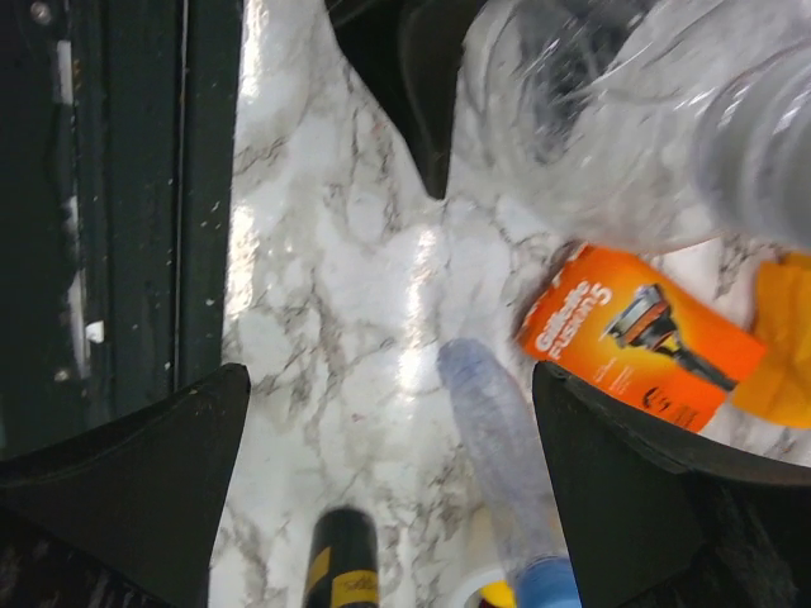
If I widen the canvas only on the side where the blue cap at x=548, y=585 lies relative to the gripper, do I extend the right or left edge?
right
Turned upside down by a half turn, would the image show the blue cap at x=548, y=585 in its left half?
yes
